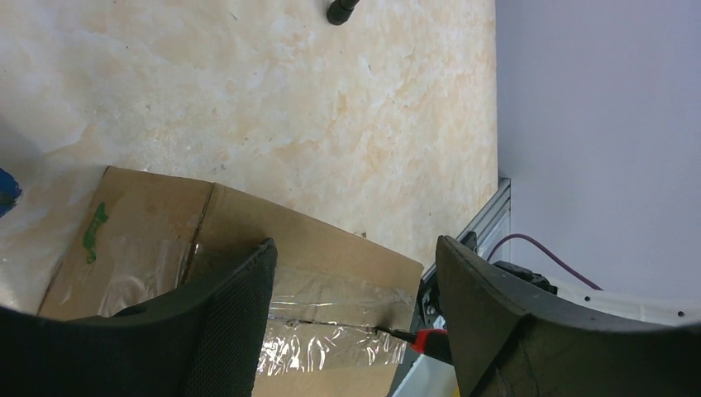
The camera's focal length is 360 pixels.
Does moving the box seen at (164,221) to the image centre require increasing its x-coordinate?

Yes

The box seen at (164,221) lands on which side, left or right, if the image is flipped top-to-bottom?

Left

